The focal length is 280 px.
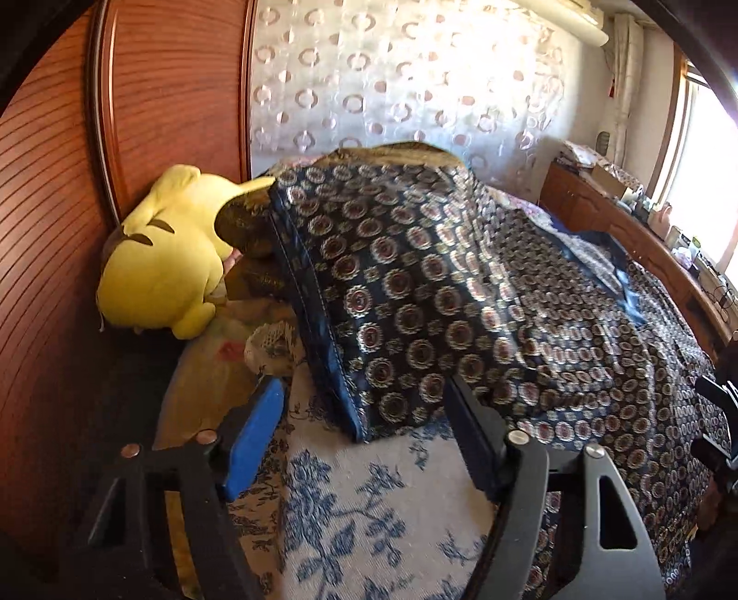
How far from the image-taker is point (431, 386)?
0.134m

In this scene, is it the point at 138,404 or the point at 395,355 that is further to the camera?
the point at 138,404

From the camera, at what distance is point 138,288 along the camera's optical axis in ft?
1.101

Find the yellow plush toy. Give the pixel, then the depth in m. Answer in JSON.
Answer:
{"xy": [161, 258], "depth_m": 0.355}

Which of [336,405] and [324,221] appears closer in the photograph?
[336,405]

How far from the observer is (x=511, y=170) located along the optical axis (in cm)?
171.7

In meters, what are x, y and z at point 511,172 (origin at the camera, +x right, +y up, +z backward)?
(1.097, 1.019, -1.729)

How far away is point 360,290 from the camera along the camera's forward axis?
5.55 inches

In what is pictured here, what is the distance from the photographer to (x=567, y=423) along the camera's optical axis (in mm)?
134

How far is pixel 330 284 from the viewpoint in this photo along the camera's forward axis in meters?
0.143

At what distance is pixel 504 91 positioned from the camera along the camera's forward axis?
132.4 cm

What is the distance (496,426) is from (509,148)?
2.192 m

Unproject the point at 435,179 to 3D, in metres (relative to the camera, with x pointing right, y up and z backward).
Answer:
(0.058, 0.106, -0.210)

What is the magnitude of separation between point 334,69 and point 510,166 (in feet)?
4.621

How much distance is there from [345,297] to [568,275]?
266 millimetres

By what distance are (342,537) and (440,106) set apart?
2.084 metres

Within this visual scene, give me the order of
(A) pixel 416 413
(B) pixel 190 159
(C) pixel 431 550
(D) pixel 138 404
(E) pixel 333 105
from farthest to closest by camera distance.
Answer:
(E) pixel 333 105 → (B) pixel 190 159 → (D) pixel 138 404 → (A) pixel 416 413 → (C) pixel 431 550

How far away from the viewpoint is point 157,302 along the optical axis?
36.0 centimetres
